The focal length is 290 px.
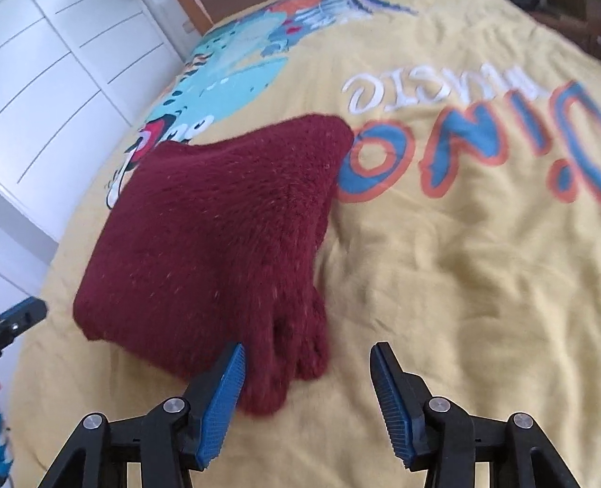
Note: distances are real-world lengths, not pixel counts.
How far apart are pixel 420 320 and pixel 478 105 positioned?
256 millimetres

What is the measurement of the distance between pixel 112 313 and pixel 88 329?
4.5 cm

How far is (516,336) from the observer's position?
0.430ft

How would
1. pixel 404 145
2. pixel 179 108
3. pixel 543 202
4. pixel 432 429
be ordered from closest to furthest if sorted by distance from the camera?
pixel 432 429, pixel 543 202, pixel 404 145, pixel 179 108

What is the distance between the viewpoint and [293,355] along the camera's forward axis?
158mm

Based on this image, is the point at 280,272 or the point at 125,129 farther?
the point at 125,129

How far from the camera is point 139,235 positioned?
21.3 cm

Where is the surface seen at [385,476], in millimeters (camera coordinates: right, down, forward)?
(46, 127, 119)

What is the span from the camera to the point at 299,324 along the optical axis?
0.530ft

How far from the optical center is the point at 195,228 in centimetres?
19.3

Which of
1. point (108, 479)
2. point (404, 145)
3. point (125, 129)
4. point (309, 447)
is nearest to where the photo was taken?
point (108, 479)

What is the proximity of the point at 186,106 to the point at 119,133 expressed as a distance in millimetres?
840

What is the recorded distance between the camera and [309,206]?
0.183 m

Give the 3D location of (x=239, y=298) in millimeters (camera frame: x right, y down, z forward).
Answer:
(-33, 29, 156)

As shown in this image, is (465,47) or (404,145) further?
(465,47)

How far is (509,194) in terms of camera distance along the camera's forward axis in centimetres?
18.3

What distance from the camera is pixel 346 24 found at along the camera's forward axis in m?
0.625

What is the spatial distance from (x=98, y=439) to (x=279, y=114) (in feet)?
1.348

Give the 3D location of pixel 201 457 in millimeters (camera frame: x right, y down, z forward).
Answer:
(-27, 55, 58)

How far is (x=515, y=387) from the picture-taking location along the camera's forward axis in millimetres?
116

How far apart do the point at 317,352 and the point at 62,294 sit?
1.725 feet

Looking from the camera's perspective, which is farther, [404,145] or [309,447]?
[404,145]

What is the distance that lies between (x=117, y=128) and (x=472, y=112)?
1.490m
